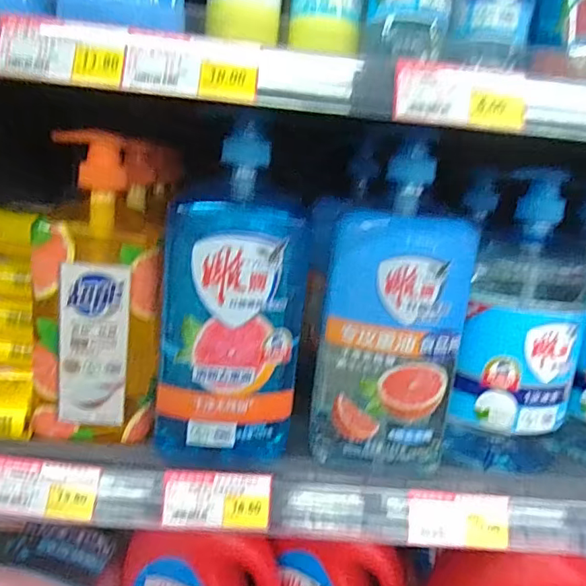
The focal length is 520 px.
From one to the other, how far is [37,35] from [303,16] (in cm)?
18.3

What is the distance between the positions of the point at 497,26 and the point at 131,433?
0.42 meters

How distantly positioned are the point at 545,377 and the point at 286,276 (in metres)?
0.22

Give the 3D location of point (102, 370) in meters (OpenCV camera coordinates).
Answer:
(-0.146, 0.059, 0.395)

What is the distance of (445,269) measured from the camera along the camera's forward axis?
365mm

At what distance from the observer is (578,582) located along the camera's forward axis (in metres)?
0.49

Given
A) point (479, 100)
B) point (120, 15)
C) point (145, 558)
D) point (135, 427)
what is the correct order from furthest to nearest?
1. point (145, 558)
2. point (135, 427)
3. point (120, 15)
4. point (479, 100)

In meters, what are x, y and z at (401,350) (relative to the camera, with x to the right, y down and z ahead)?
(0.079, 0.042, 0.376)

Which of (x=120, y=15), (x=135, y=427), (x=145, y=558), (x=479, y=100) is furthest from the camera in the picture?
(x=145, y=558)

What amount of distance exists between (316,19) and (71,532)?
567mm

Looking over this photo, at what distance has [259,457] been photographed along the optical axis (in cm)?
40.7

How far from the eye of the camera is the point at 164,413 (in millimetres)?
393

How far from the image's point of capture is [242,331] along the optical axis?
369 mm

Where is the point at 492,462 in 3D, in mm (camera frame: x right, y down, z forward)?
(172, 146, 447)

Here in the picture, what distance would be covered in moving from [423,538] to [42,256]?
352 millimetres

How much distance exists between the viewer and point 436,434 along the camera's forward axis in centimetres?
40.0

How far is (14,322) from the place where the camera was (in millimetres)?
446

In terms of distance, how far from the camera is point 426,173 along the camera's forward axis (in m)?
0.39

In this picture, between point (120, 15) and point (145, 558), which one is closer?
point (120, 15)

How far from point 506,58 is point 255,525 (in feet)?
1.33

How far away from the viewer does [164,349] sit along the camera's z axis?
14.97 inches

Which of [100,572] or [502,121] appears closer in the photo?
[502,121]
